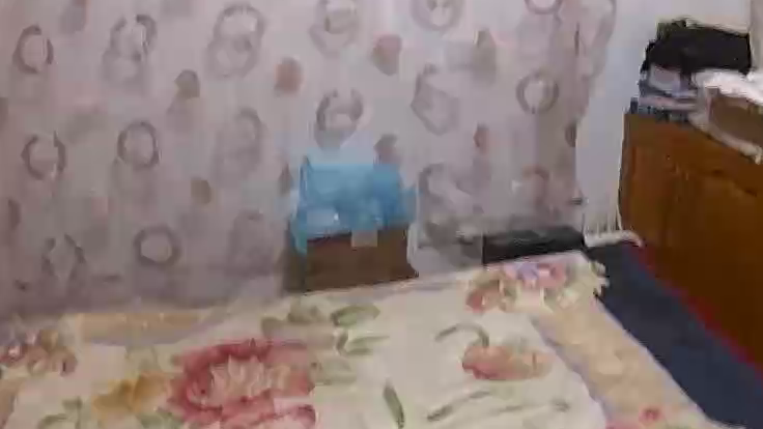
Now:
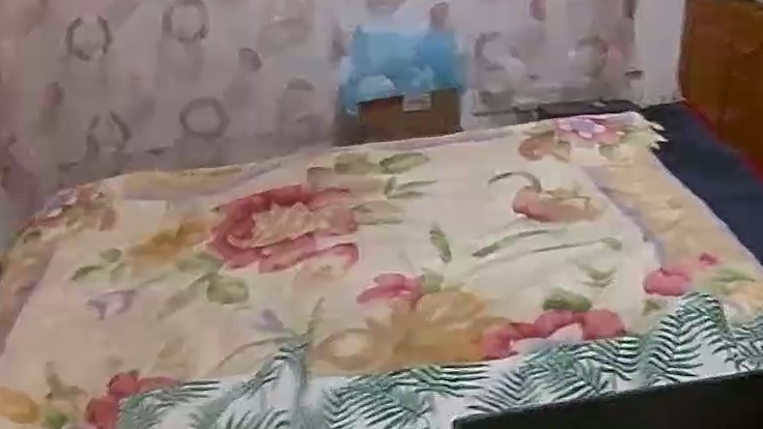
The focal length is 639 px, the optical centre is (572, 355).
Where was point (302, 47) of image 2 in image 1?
[252, 177]
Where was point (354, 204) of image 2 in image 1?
[308, 361]
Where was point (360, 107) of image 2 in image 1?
[309, 243]
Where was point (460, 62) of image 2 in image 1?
[406, 196]
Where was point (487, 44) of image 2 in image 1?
[432, 176]
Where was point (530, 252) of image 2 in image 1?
[481, 416]
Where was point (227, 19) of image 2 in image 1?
[179, 146]
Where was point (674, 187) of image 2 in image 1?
[617, 335]
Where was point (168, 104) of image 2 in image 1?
[122, 229]
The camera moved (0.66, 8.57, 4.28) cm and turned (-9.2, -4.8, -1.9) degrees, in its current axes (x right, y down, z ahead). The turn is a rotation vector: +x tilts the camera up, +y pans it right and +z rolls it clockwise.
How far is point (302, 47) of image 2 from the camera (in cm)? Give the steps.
In image 1: (252, 177)
Lens distortion: too large to triangulate
Depth by eye ≈ 164.6 cm
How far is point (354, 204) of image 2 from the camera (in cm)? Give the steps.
In image 1: (308, 361)
Lens distortion: too large to triangulate
Depth by eye ≈ 104.6 cm
